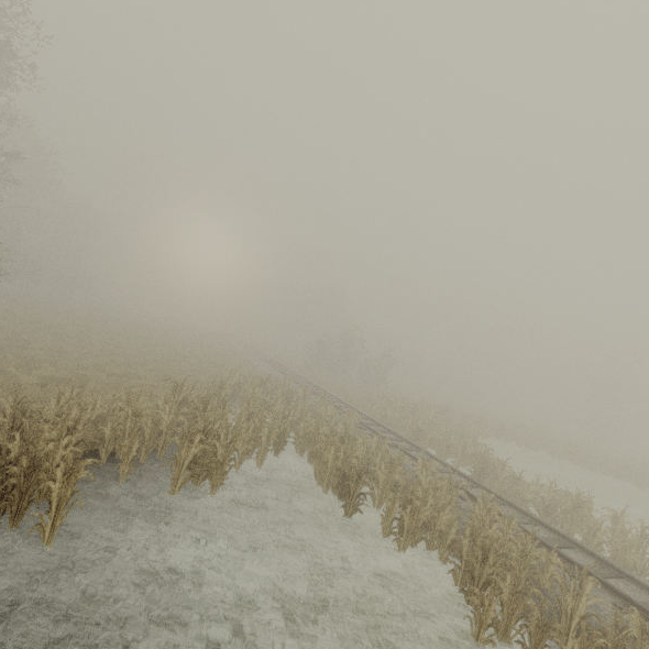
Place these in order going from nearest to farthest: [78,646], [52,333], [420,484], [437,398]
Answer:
1. [78,646]
2. [420,484]
3. [52,333]
4. [437,398]

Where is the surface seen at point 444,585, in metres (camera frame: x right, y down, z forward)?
(2.98, 6.52, 8.90)

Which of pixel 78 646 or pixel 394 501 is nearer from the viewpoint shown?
pixel 78 646

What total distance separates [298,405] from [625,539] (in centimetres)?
1315

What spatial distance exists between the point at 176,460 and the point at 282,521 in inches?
128

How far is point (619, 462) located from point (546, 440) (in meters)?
5.34

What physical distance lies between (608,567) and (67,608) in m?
13.2

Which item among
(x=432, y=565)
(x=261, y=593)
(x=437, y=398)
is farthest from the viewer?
(x=437, y=398)

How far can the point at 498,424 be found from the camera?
3411 cm

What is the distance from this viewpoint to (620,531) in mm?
13942

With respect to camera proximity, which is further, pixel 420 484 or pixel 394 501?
pixel 420 484

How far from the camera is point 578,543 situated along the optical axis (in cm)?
1097

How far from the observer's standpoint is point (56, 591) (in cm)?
551

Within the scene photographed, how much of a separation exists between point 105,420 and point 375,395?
2922 centimetres

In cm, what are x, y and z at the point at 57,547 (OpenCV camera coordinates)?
(-493, 412, 635)

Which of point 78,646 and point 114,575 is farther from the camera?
point 114,575

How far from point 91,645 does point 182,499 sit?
413 centimetres

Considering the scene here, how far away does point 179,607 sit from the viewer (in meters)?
5.91

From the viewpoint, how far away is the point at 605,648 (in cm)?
583

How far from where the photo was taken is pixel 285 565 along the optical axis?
7.77 m

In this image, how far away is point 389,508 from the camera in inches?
387
